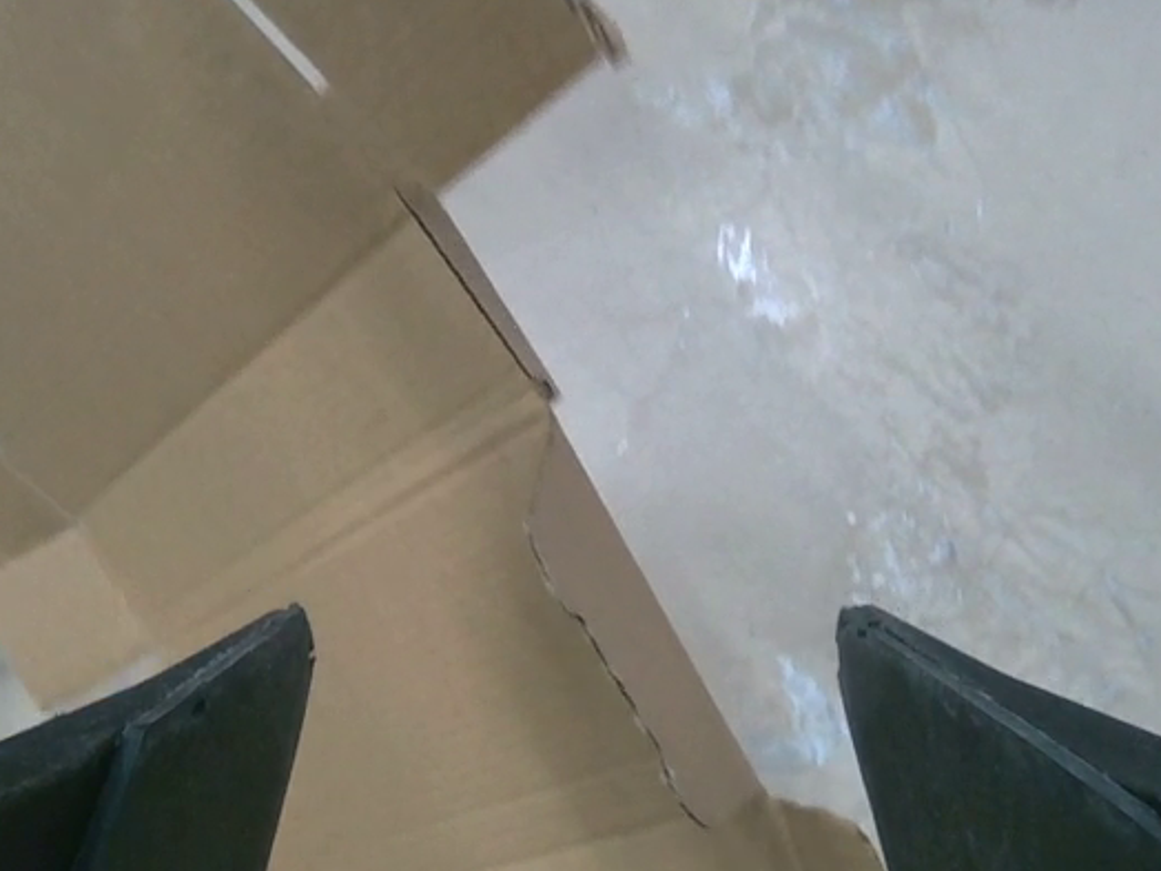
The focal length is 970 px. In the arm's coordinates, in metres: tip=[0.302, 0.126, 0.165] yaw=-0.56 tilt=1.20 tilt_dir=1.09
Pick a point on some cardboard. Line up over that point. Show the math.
Cardboard: at (160, 413)
Going straight down, the gripper lands at: (638, 658)
Offset right in the image ≈ -0.123 m
Offset up in the image ≈ 0.064 m
Image right, in the arm's axes = (cos(yaw), sin(yaw)) = (cos(-0.56), sin(-0.56)) = (0.847, -0.531)
Image up, in the arm's axes = (-sin(yaw), cos(yaw)) = (0.531, 0.847)
Move = offset right · image right + offset up · image up = -0.123 · (0.847, -0.531) + 0.064 · (0.531, 0.847) = (-0.070, 0.120) m
New position = tip + move = (0.302, 0.126) + (-0.070, 0.120) = (0.232, 0.246) m
Distance to move = √((-0.070)² + 0.120²) = 0.139 m
Lined up already (within 0.02 m)? 0.139 ≥ 0.02, so no
